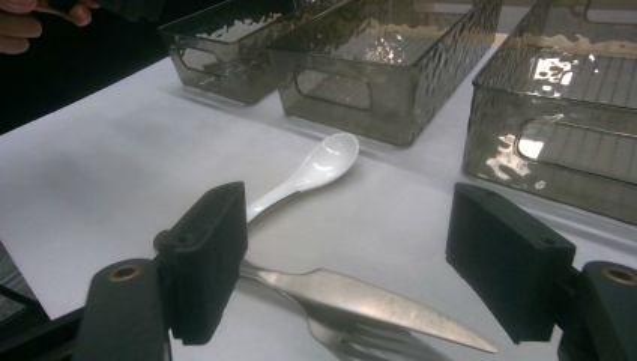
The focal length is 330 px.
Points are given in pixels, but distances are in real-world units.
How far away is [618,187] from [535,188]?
4.3cm

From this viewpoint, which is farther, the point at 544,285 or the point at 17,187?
the point at 17,187

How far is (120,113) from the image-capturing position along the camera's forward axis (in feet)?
1.405

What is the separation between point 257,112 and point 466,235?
0.319 meters

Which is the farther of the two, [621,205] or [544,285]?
[621,205]

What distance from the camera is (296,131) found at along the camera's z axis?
1.104 feet

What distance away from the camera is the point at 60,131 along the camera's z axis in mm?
418

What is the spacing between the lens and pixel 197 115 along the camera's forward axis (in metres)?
0.395

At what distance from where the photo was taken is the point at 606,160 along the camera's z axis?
0.774 feet

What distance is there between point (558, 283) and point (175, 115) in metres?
0.417

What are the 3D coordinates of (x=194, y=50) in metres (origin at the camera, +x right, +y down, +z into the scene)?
(-0.147, -0.155, 0.388)

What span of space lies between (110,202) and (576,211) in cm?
37.1

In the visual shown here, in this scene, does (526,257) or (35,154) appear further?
(35,154)

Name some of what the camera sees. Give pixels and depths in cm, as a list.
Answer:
- fork (353,336): 17.9 cm
- knife (361,295): 19.2 cm

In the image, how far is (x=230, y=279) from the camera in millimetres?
87

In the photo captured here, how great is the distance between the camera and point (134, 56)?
601mm

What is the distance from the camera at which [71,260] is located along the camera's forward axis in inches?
9.89

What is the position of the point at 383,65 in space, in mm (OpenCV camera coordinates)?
(50, -87, 247)
